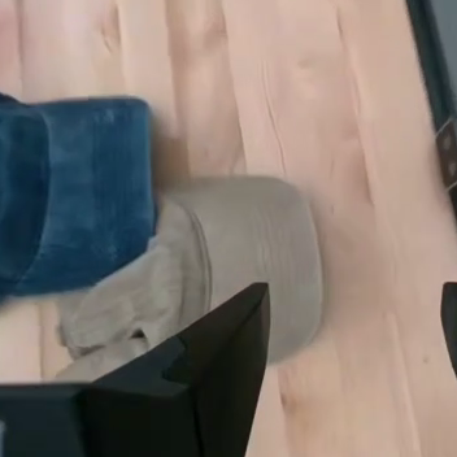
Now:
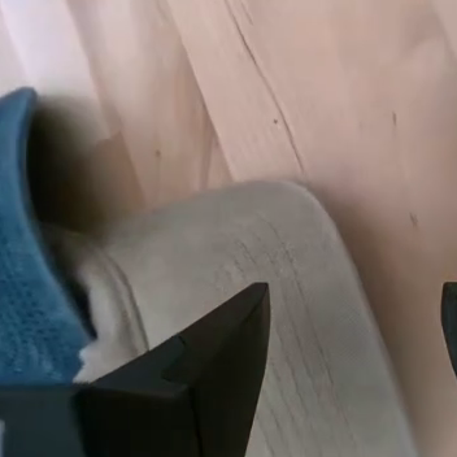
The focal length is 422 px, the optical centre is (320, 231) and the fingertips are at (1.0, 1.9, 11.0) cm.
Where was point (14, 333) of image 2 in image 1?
[106, 222]
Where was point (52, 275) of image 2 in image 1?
[151, 194]
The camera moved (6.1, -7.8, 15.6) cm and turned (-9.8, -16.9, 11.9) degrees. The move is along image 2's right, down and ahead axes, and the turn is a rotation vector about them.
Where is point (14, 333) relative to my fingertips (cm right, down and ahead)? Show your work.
Match in image 1: (106, 222)
Lens distortion: small
Corrected for the turn = (106, 222) rotated by (9.8, 16.9, -11.9) degrees = (239, 182)
Parallax in x = 239 - 14 = 225 px
Pixels from centre = 239 - 320 = -81 px
Depth = (focal length * move right - pixels from centre * move ahead) / parallax = (422 * 6.1 - (-81) * 15.6) / 225 = (2574.2 - (-1263.6)) / 225 = 3837.8 / 225 = 17.1 cm
Right of the camera: about -12.6 cm
Down from the camera: about 4.2 cm
Offset = (right, down, depth) - fingertips = (-12.6, 4.2, 17.1) - (1.0, 1.9, 11.0) = (-13.6, 2.3, 6.1) cm
Would the fingertips close on that exact spot? no
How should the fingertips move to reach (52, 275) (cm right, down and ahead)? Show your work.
Match in image 1: (151, 194)
Lens distortion: small
Corrected for the turn = (151, 194) rotated by (9.8, 16.9, -11.9) degrees = (270, 147)
Parallax in x = 270 - 52 = 218 px
Pixels from centre = 270 - 320 = -50 px
Depth = (focal length * move right - pixels from centre * move ahead) / parallax = (422 * 6.1 - (-50) * 15.6) / 218 = (2574.2 - (-780)) / 218 = 3354.2 / 218 = 15.4 cm
Right of the camera: about -9.9 cm
Down from the camera: about 1.7 cm
Offset = (right, down, depth) - fingertips = (-9.9, 1.7, 15.4) - (1.0, 1.9, 11.0) = (-10.9, -0.2, 4.4) cm
Would the fingertips close on that exact spot? no
